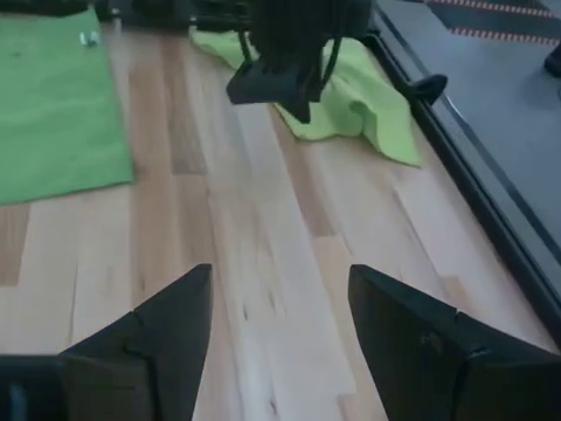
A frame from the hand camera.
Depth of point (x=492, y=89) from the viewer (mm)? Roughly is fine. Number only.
2689

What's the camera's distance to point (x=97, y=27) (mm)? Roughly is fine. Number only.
491

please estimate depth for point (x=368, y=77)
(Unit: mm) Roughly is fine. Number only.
574

